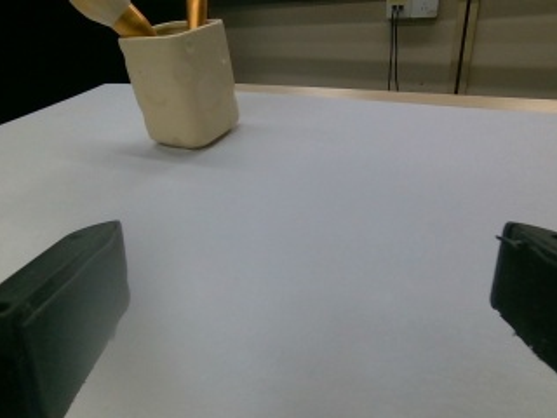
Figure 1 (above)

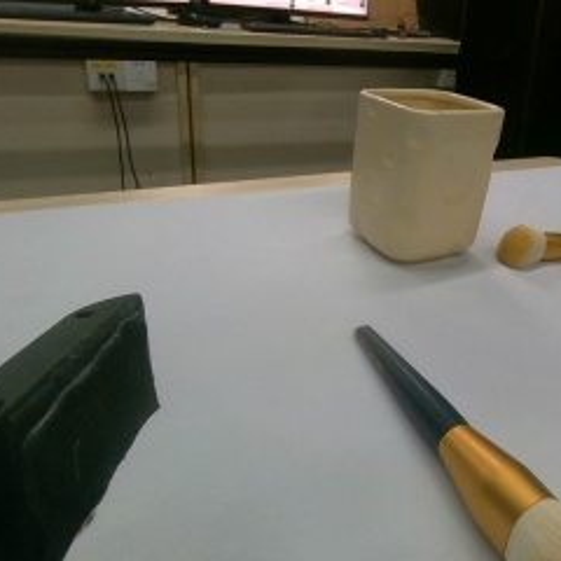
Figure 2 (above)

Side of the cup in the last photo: right.
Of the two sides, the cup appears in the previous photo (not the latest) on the left.
